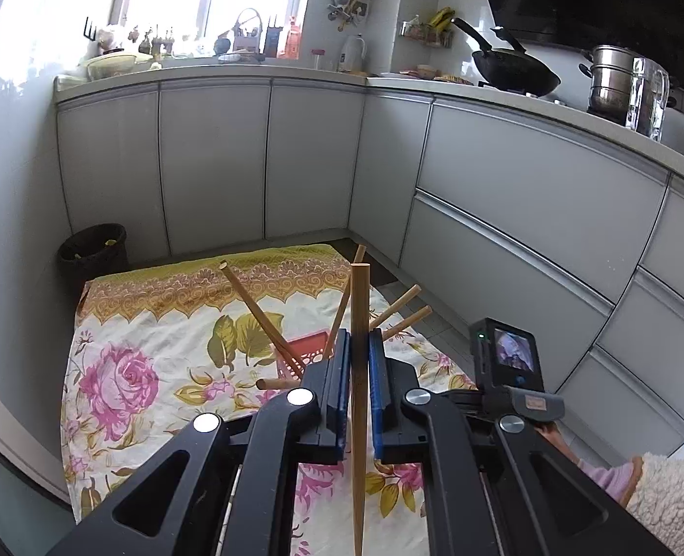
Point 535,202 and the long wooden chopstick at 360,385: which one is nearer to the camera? the long wooden chopstick at 360,385
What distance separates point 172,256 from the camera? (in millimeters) 1051 millimeters
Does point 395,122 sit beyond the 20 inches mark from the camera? yes
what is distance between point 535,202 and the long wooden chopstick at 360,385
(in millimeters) 711 millimeters
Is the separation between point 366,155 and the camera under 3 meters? yes
